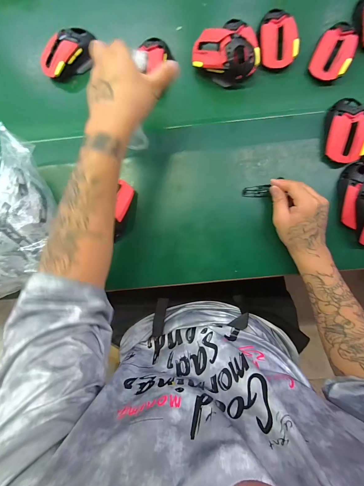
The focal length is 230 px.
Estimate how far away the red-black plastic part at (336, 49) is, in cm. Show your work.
Edge pixels: (347, 23), (320, 82)
Actual size: about 11.9 cm
Apparent size = sqrt((347 - 320)^2 + (82 - 23)^2) = 65 px
Depth = focal length * actual size / apparent size = 230 * 11.9 / 65 = 42.1 cm
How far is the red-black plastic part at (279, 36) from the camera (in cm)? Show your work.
Edge pixels: (276, 9), (282, 69)
Actual size: about 11.6 cm
Apparent size = sqrt((282 - 276)^2 + (69 - 9)^2) = 60 px
Depth = focal length * actual size / apparent size = 230 * 11.6 / 60 = 44.5 cm
